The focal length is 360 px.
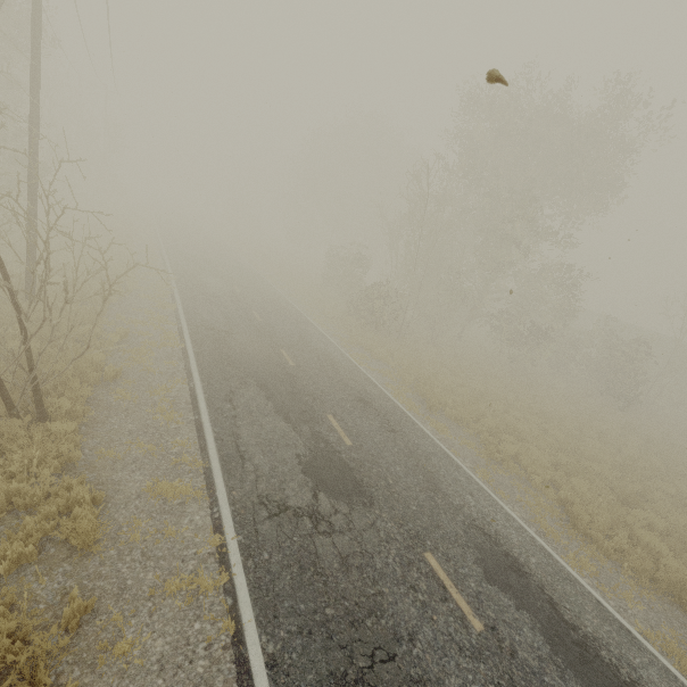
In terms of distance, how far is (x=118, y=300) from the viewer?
1573 centimetres

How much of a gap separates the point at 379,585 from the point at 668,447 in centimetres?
2015

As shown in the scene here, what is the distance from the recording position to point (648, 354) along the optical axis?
73.5ft

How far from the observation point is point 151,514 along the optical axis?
654 centimetres

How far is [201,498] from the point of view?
7.14 metres

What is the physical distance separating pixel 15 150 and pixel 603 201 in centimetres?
2796

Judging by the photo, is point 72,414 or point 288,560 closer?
point 288,560

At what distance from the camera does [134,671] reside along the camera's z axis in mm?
4442

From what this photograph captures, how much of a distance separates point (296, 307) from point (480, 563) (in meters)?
18.3

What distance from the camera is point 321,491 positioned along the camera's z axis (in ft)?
26.3

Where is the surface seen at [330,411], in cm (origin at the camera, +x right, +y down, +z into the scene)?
(-42, 216, 1156)

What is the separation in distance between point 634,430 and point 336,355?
57.6 feet

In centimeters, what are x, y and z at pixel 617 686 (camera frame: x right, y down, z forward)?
(446, 559, 584)

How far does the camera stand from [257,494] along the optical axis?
294 inches

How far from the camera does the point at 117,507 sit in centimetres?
647

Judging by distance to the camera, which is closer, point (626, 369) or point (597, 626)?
point (597, 626)

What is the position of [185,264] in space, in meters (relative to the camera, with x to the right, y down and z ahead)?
(-10.79, -5.41, 25.08)

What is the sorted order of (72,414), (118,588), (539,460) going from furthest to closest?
(539,460), (72,414), (118,588)

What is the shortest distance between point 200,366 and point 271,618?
827 centimetres

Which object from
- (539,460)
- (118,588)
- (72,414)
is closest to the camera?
(118,588)

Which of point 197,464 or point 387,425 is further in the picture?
point 387,425
